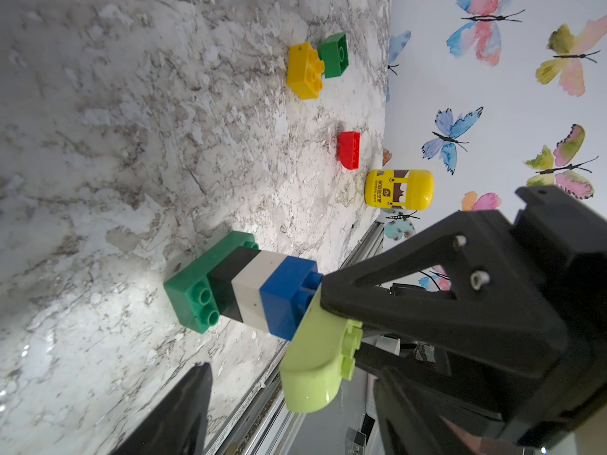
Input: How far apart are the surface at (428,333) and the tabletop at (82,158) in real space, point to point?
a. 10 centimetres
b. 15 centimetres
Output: b.
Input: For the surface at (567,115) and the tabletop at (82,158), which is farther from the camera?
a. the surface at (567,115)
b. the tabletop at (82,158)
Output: a.
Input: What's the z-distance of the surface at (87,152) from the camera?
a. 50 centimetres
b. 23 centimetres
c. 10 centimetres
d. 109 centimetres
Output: c.
